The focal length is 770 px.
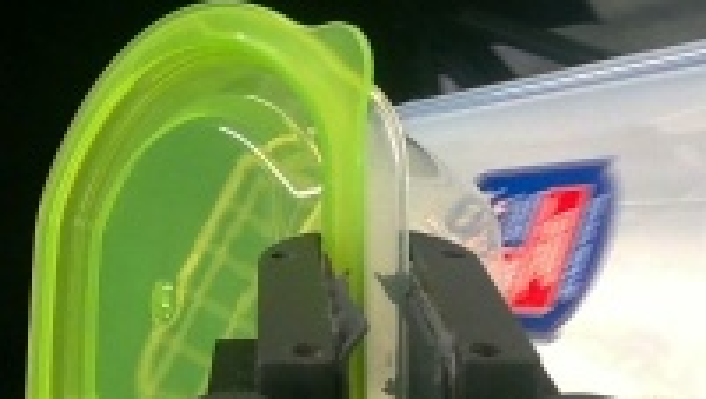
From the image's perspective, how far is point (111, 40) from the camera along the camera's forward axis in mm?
1250

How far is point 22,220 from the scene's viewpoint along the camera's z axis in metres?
1.18

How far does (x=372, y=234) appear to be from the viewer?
109 mm

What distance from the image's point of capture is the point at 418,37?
1693mm

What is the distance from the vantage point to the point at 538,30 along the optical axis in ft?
5.30

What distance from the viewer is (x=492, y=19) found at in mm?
1655

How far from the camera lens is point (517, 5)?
5.329 ft
